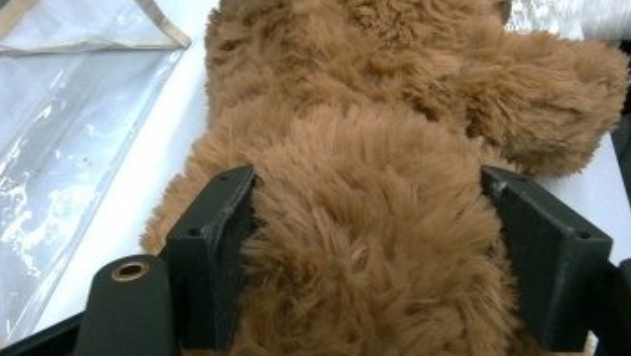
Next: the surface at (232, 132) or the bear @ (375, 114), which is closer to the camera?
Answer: the bear @ (375, 114)
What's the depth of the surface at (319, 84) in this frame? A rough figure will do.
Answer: 6 inches
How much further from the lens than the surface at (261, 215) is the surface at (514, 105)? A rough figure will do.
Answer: 2 inches
